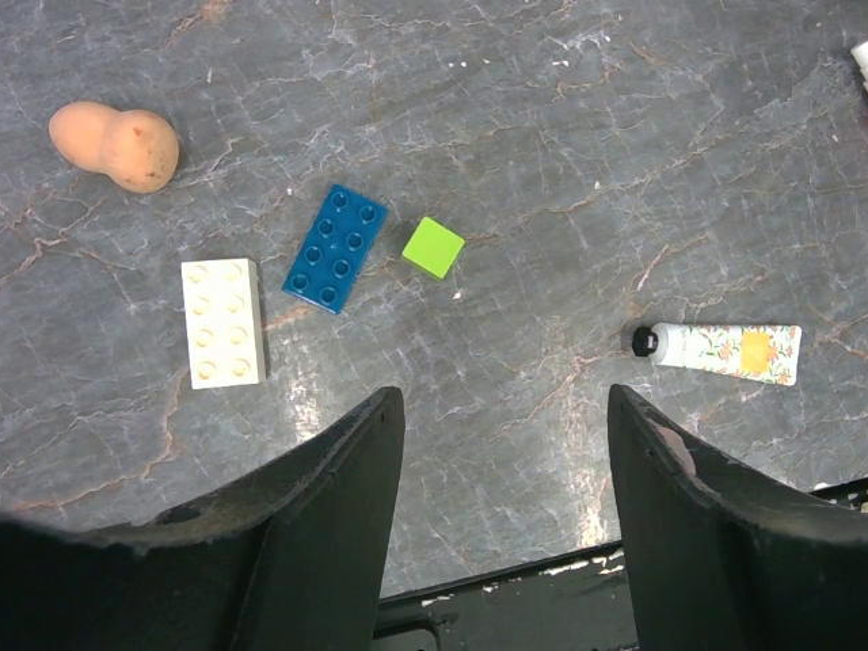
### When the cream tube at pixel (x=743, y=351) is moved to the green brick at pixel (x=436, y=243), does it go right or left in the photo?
left

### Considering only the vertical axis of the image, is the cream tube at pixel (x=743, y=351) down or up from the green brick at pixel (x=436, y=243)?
down

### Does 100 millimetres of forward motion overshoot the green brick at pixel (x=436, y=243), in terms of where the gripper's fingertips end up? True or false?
false

